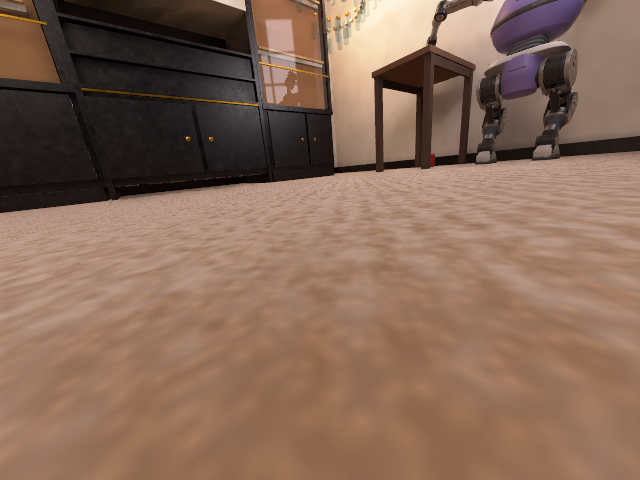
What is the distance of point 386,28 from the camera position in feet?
8.379

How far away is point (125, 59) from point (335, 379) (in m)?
2.048

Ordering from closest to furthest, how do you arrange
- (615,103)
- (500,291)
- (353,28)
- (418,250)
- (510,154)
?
(500,291), (418,250), (615,103), (510,154), (353,28)

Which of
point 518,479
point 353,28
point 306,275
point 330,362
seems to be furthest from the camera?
point 353,28

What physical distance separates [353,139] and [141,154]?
2553 mm

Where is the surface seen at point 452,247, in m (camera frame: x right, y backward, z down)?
(0.094, -0.167, 0.005)

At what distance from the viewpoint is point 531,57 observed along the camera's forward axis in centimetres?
133.4

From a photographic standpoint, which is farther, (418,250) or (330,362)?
(418,250)

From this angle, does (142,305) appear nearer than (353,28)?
Yes

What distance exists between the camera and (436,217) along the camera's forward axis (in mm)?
258

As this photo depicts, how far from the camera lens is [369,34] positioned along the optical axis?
8.935ft

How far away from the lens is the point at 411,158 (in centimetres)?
268.8

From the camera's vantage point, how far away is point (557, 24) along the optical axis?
1.287 m

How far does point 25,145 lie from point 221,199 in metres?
1.309

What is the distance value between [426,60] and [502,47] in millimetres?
439

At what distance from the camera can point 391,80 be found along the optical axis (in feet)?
6.753

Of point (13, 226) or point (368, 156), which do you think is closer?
point (13, 226)

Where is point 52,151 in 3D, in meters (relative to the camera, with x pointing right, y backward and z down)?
(-1.432, -1.258, -0.474)

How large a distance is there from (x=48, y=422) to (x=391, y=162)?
3097mm

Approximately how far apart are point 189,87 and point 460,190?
6.245 feet

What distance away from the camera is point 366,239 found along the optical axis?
203 millimetres

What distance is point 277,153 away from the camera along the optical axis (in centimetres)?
204.4

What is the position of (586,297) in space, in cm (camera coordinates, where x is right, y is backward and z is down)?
(11.1, -9.8, 2.4)
